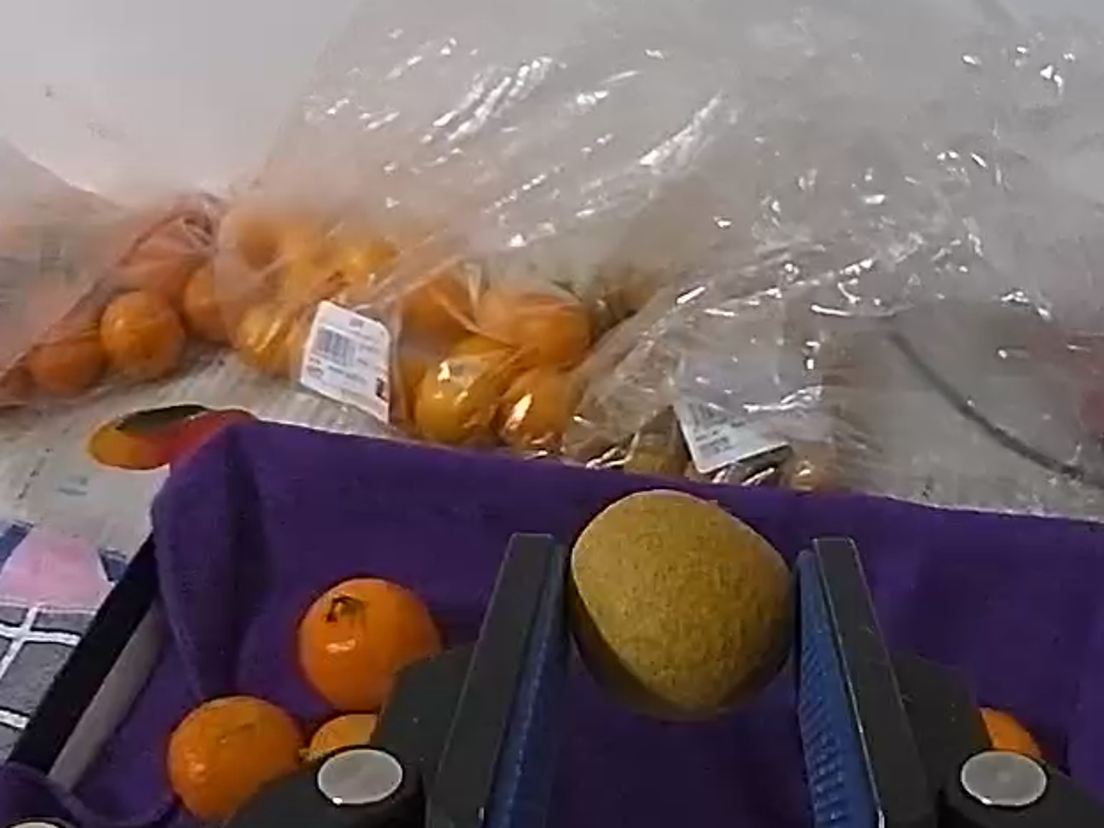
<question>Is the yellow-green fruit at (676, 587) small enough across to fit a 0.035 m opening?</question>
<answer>yes</answer>
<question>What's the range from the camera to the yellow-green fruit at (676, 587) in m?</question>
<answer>0.109</answer>
